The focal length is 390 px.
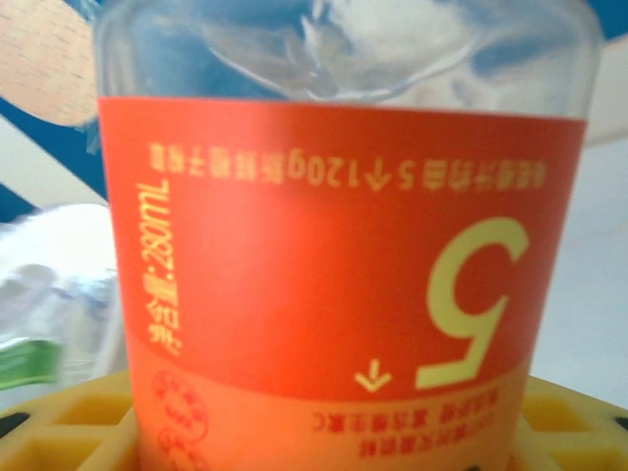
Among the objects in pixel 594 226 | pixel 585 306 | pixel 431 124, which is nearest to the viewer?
pixel 431 124

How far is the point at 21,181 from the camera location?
0.57m

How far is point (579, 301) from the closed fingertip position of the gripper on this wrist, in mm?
369

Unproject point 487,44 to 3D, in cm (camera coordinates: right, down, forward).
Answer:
(11.8, -12.9, 25.8)

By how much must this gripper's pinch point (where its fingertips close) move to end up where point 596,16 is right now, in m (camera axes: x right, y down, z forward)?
(0.259, -0.234, 0.257)

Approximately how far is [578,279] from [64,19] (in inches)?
22.53

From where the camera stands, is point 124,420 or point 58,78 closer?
point 124,420

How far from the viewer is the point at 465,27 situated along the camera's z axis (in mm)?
259

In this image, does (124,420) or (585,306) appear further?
(585,306)

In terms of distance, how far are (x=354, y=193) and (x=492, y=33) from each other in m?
0.28

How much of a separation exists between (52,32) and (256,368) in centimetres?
49.3

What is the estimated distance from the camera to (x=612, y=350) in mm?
328

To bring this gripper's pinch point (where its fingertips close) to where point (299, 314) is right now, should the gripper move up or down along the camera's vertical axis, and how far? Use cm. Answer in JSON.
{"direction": "up", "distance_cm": 2.5}

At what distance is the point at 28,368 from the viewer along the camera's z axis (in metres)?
0.21

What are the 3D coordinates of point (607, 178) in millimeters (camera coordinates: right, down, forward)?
(327, -63, 422)

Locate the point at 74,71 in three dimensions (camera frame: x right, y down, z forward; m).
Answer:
(-0.267, -0.184, 0.427)

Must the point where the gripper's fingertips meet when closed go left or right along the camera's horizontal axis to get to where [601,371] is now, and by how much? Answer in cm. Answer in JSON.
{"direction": "right", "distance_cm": 24.3}

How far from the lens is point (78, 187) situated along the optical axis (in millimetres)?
573

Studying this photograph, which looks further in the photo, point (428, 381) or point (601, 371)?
point (601, 371)

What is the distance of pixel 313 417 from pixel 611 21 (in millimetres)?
469

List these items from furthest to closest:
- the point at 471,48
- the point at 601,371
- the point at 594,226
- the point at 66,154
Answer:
the point at 66,154 > the point at 594,226 > the point at 601,371 > the point at 471,48

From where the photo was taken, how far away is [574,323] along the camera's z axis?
0.35 metres

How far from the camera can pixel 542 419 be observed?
65 mm

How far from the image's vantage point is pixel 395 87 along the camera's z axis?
0.892 ft

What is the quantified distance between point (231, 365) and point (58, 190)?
2.169 feet

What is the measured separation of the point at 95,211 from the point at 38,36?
25.9cm

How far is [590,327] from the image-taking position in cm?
34.6
